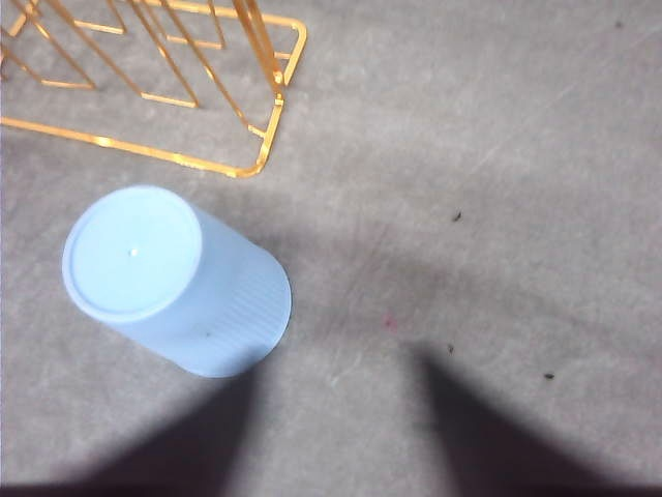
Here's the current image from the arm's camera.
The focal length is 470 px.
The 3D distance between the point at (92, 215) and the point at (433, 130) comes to 21.3cm.
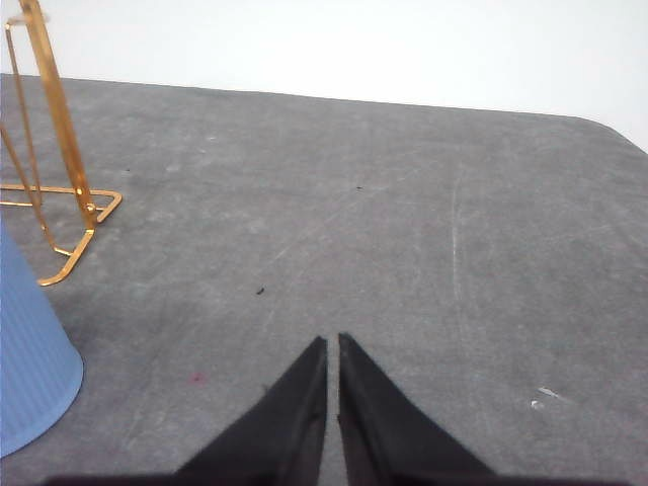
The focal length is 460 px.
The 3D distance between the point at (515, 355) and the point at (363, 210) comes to 18.8cm.
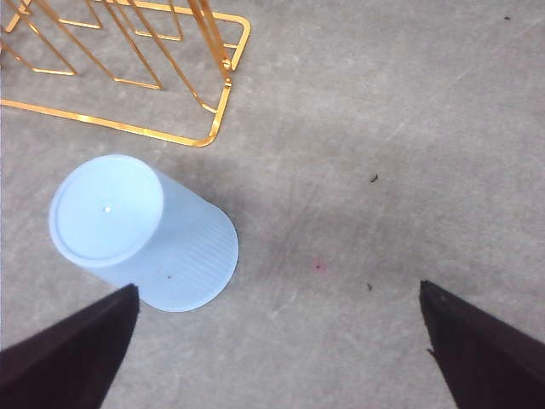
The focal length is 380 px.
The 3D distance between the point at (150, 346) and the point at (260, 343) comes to 7.6cm.
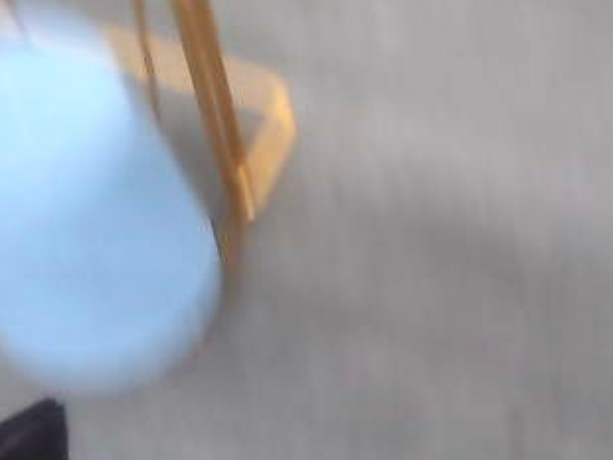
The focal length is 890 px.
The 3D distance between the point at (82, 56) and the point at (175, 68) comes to 17.9cm.
